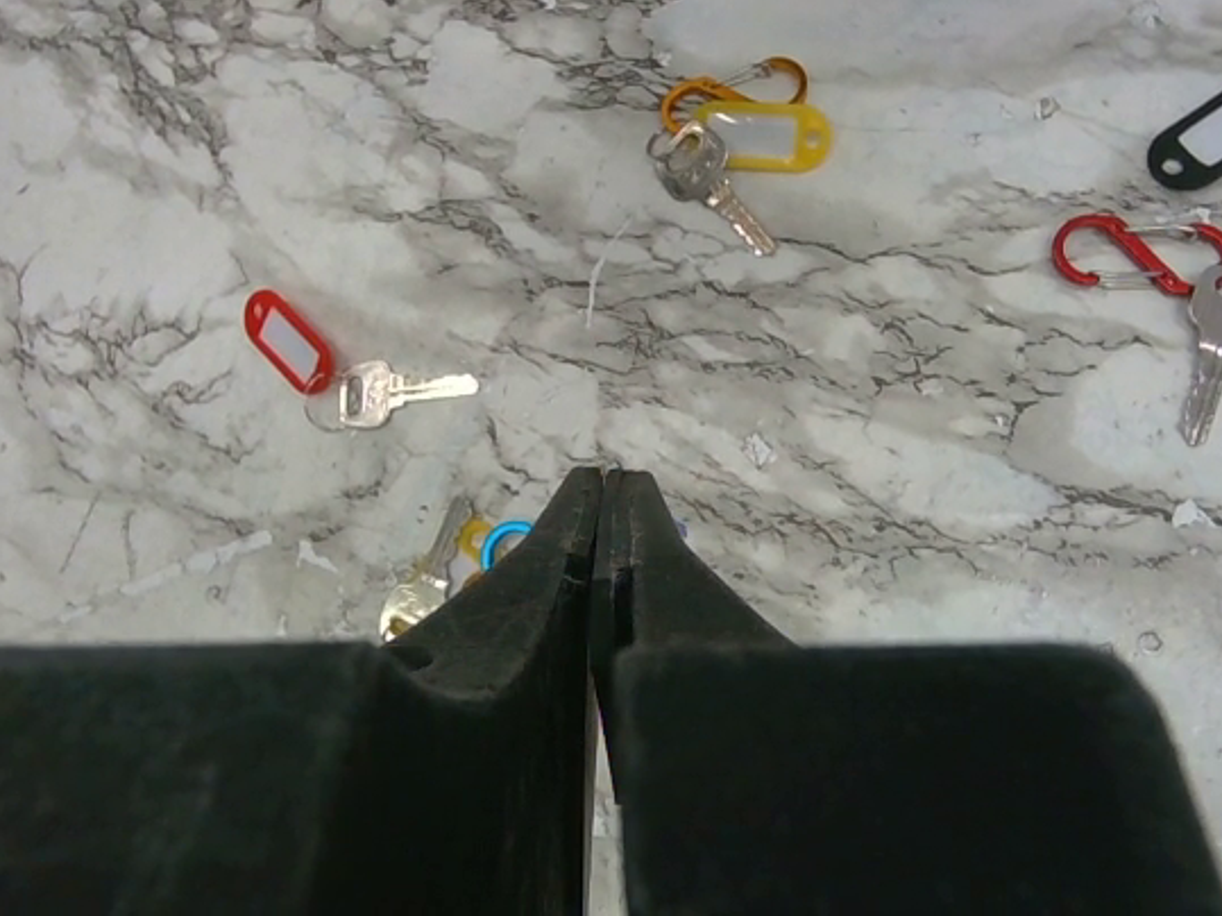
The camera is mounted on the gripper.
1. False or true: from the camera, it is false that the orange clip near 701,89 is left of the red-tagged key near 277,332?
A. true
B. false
A
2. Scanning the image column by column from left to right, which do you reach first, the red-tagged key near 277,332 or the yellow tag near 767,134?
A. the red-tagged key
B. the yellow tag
A
